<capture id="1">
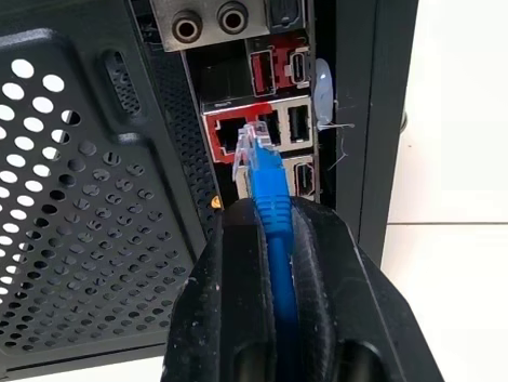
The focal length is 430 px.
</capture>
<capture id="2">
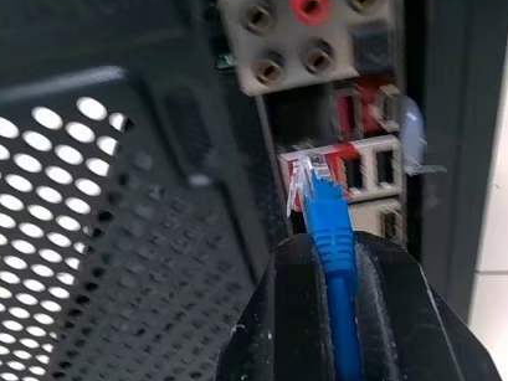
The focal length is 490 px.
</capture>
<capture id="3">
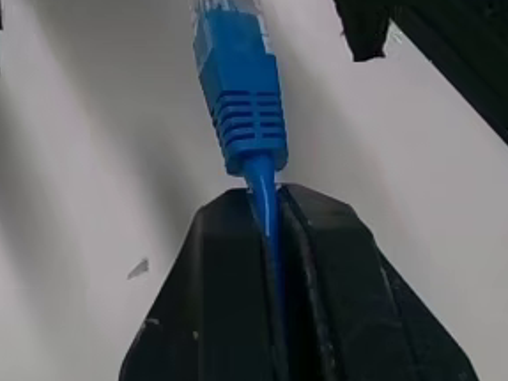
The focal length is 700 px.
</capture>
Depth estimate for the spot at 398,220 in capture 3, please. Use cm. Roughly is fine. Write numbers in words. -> Twenty-one centimetres
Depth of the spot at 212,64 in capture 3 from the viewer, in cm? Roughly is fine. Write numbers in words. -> Eleven centimetres
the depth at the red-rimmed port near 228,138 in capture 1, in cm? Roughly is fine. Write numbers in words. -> Thirteen centimetres
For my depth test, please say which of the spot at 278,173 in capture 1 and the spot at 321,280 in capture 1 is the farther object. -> The spot at 278,173 in capture 1
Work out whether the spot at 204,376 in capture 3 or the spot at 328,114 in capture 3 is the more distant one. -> The spot at 328,114 in capture 3
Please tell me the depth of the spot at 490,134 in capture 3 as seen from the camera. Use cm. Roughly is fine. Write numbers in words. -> Twenty-five centimetres
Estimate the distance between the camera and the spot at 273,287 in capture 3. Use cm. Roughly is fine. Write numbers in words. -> Seven centimetres
